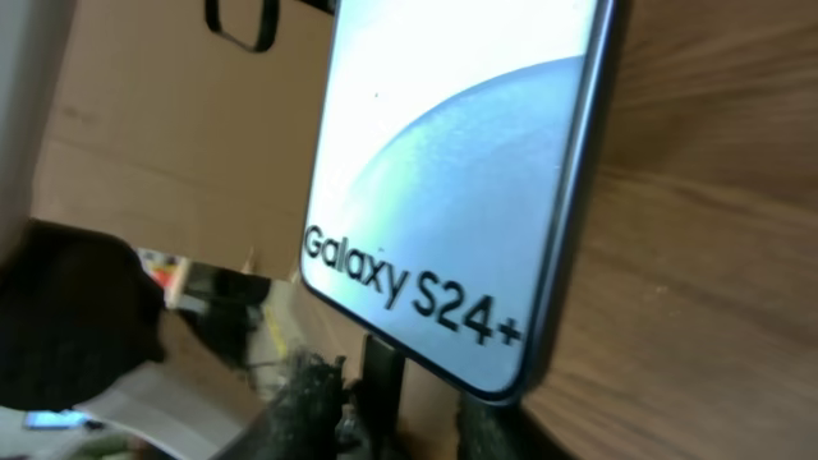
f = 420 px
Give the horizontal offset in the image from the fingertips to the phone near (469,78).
1.2 cm right
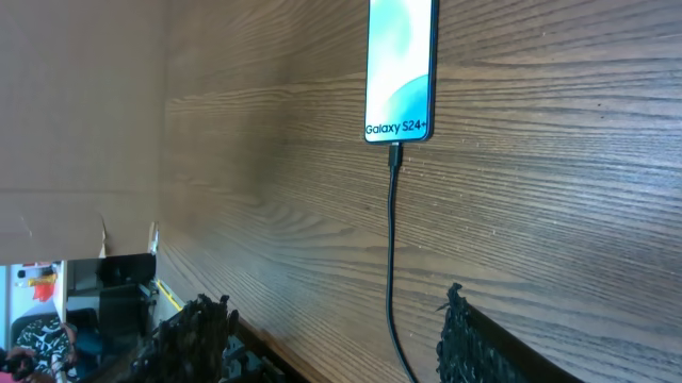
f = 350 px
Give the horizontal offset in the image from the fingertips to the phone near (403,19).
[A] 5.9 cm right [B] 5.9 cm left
A
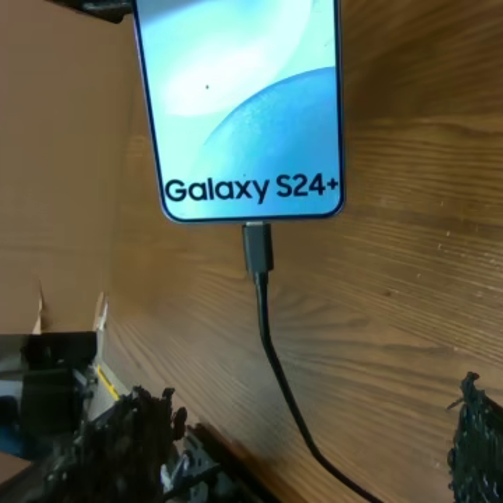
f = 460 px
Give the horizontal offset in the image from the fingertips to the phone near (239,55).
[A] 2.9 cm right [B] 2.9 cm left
B
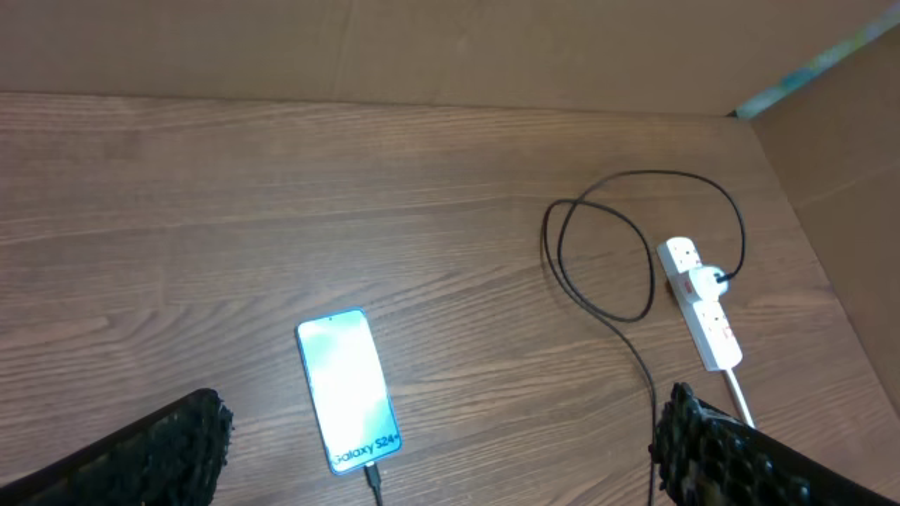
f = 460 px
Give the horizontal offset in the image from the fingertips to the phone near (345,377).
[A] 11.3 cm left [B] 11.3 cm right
A
